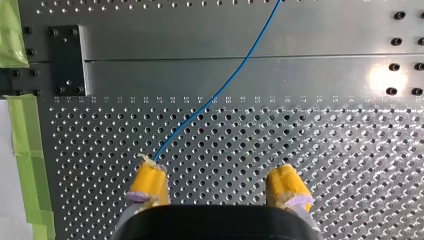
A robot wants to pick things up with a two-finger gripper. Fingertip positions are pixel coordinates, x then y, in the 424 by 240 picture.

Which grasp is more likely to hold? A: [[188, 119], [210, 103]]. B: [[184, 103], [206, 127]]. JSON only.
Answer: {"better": "B", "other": "too_narrow"}

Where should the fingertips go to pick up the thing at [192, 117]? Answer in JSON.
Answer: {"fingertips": [[187, 109], [199, 124]]}

